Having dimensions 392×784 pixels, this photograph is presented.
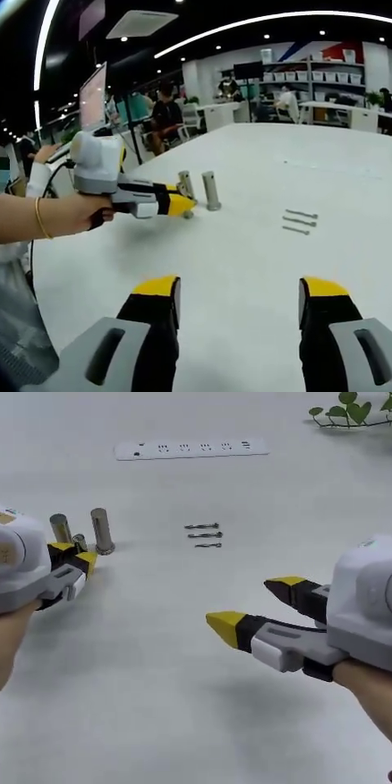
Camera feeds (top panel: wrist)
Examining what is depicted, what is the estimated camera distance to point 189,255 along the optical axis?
24.4 cm

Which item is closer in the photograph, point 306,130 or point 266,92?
point 306,130

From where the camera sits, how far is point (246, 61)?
4.403 meters

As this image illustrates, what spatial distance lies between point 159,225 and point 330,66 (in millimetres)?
5348

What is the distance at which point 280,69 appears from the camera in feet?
12.975

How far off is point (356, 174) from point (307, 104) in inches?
113.49

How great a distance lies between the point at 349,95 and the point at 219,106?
10.934 ft

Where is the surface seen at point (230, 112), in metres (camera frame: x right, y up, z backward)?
(0.625, 1.637, -3.411)

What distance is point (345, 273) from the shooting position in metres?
0.149

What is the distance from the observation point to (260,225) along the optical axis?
0.858 ft

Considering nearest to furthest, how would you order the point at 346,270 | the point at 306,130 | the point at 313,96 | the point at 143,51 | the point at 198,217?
the point at 346,270 → the point at 198,217 → the point at 306,130 → the point at 143,51 → the point at 313,96

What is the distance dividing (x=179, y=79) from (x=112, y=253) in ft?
21.632

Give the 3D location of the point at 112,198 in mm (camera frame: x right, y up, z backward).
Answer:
(-108, -3, -227)

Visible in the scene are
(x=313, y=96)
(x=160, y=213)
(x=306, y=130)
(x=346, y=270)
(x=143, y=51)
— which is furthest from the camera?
(x=313, y=96)

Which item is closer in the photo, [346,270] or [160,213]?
[346,270]

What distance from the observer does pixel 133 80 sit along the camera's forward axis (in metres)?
1.578

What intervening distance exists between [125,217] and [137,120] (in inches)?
64.21

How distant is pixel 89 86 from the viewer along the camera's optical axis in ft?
2.049

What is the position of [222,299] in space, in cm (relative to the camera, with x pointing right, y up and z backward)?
(2.4, -10.8, -17.6)

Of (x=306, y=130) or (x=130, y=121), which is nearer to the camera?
(x=306, y=130)

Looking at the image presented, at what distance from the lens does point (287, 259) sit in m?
0.196

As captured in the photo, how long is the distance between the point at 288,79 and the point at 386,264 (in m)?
5.399

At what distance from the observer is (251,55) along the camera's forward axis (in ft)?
13.916
